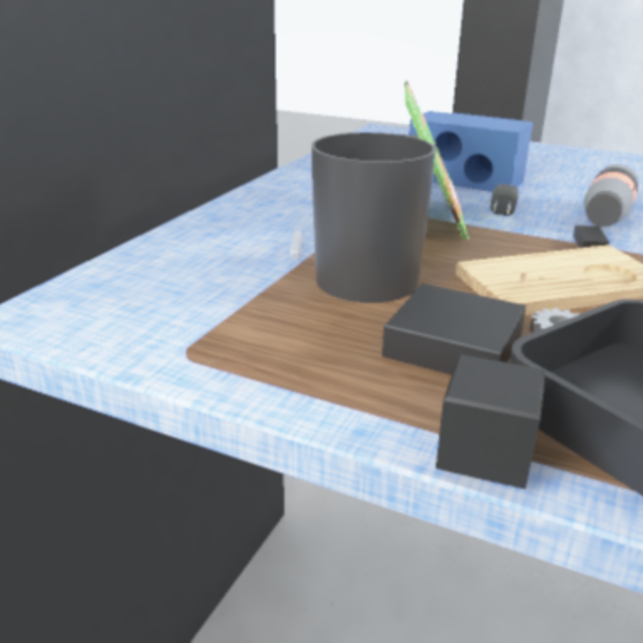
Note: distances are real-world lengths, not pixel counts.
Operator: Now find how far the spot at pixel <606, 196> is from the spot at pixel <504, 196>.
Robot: 91 mm
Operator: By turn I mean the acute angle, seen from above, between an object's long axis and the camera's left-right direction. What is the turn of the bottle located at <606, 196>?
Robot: 62°
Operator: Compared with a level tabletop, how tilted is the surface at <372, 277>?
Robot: 87°
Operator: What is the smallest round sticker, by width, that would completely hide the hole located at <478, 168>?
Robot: 32 mm
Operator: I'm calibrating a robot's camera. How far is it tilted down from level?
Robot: 28°
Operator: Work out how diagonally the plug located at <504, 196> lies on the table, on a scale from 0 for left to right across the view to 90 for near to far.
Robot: 71°
